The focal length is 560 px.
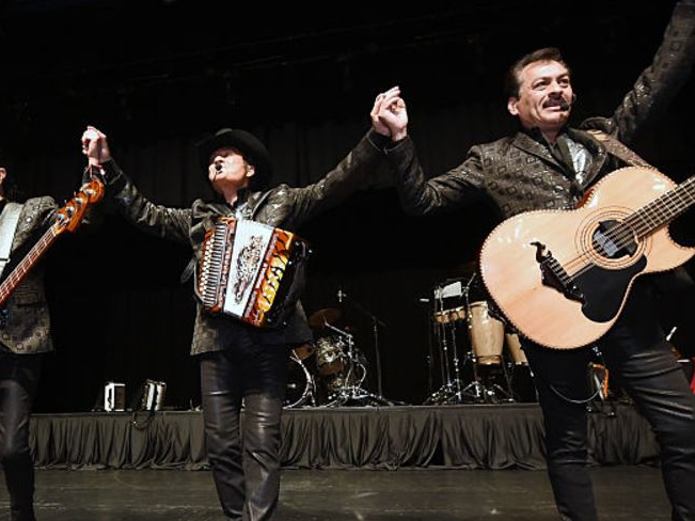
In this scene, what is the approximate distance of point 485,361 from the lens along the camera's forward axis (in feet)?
24.4

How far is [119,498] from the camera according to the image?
13.5ft

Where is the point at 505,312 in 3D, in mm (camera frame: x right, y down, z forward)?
(507, 182, 1998)

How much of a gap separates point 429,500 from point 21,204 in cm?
336

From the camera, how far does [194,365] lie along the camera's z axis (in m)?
10.5

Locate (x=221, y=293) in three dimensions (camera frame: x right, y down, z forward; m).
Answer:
(-0.50, 0.13, 2.12)

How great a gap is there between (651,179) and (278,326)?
1.35m

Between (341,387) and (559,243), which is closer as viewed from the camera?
(559,243)

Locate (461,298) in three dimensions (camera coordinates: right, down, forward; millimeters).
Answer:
(1514, 564, 8243)

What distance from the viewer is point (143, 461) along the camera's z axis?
6178 millimetres

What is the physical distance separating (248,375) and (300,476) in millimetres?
3684

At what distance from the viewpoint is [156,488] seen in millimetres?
4655

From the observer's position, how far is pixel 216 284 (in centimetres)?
215

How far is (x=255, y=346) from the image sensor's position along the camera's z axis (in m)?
2.19

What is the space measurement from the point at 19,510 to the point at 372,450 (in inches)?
168

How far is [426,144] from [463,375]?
350 centimetres

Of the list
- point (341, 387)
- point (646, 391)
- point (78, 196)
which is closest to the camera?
point (646, 391)

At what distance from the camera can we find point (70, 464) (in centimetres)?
620

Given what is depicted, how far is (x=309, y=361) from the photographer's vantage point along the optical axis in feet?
28.2

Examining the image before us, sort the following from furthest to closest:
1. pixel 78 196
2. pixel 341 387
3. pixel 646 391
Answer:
pixel 341 387
pixel 78 196
pixel 646 391

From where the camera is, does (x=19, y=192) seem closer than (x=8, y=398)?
No

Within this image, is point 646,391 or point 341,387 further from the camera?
point 341,387

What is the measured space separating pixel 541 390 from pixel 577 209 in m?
0.63
